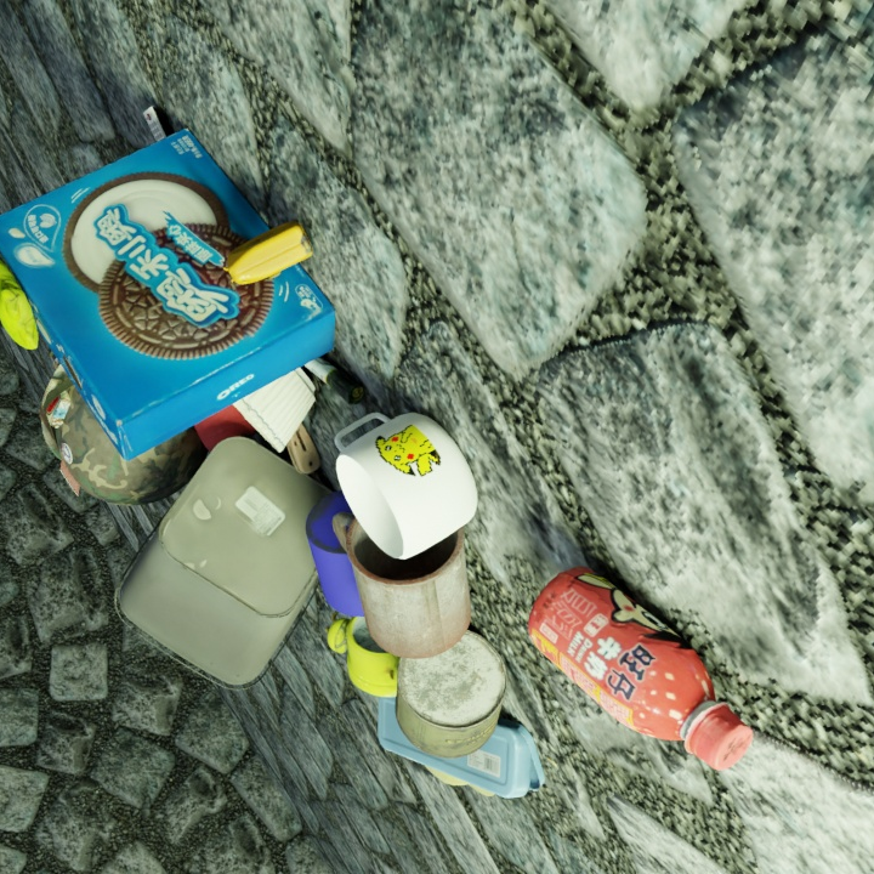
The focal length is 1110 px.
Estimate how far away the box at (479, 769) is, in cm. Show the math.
Edges: (377, 734), (542, 765)
True size: about 15.7 cm
Size in the image = sqrt((542 - 377)^2 + (765 - 734)^2) = 168 px
Distance = focal length * true size / size in the image = 1110 * 15.7 / 168 = 103.7 cm
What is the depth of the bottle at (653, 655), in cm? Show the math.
Edges: (542, 589), (740, 758)
True size: about 15.0 cm
Size in the image = sqrt((740 - 542)^2 + (758 - 589)^2) = 260 px
Distance = focal length * true size / size in the image = 1110 * 15.0 / 260 = 64.0 cm
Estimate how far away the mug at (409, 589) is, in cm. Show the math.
Edges: (333, 518), (459, 640)
True size: about 13.9 cm
Size in the image = sqrt((459 - 333)^2 + (640 - 518)^2) = 175 px
Distance = focal length * true size / size in the image = 1110 * 13.9 / 175 = 88.2 cm
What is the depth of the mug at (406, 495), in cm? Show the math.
Edges: (365, 415), (441, 541)
True size: about 10.8 cm
Size in the image = sqrt((441 - 365)^2 + (541 - 415)^2) = 147 px
Distance = focal length * true size / size in the image = 1110 * 10.8 / 147 = 81.6 cm
